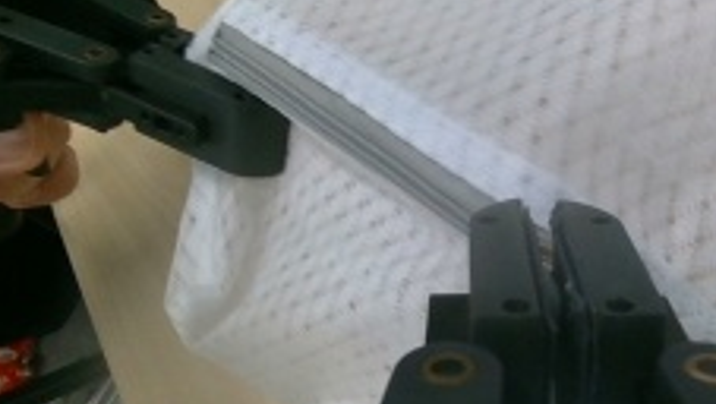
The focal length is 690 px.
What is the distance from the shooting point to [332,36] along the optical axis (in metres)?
0.165

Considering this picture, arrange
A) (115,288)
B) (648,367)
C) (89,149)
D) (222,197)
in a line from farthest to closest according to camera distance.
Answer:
(89,149)
(115,288)
(222,197)
(648,367)

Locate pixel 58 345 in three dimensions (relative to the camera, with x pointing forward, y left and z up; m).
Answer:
(1.670, 0.661, -0.325)

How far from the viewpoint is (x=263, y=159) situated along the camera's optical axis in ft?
0.569

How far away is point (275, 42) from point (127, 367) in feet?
0.564

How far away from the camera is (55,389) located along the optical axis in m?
1.507

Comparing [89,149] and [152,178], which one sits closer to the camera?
[152,178]

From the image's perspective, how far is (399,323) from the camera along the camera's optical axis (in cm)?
14.8

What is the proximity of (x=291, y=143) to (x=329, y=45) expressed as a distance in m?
0.028

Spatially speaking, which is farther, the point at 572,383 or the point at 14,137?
the point at 14,137

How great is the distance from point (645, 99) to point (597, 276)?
83 millimetres

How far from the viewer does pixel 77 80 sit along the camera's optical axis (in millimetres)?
169

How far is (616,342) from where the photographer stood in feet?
0.230

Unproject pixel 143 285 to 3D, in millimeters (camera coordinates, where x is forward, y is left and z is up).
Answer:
(293, 84, -34)

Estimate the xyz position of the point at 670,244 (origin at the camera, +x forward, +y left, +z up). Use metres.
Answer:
(0.135, -0.065, -0.009)

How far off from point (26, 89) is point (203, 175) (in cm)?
4.1

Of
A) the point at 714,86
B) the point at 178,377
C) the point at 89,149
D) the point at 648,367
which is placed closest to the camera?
the point at 648,367

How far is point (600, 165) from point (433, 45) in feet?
0.165

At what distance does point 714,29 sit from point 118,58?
5.39 inches

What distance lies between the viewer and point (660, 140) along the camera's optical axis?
142mm

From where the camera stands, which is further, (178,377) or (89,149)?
(89,149)

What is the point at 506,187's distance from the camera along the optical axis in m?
0.122

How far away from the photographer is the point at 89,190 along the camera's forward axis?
0.357m
